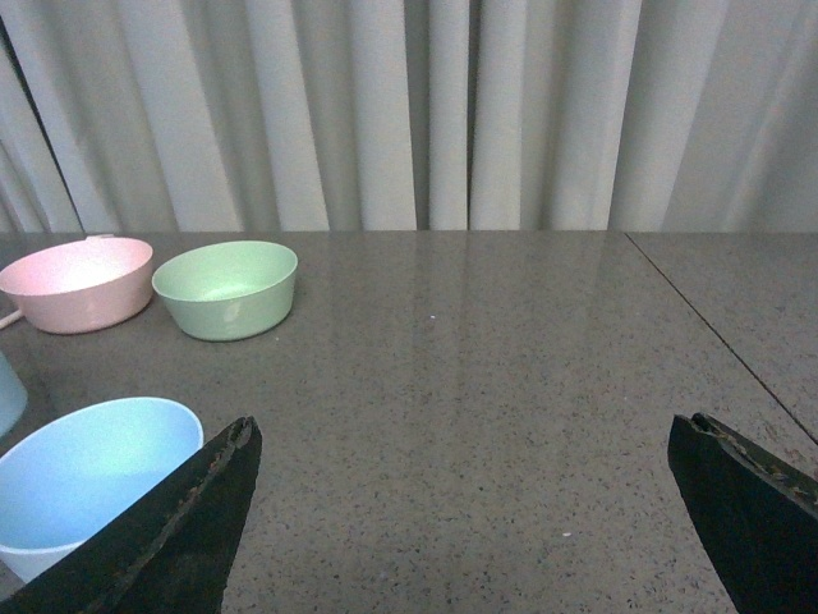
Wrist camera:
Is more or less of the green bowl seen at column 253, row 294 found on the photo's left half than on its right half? more
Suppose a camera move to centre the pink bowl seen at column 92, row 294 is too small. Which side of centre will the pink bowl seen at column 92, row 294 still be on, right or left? left
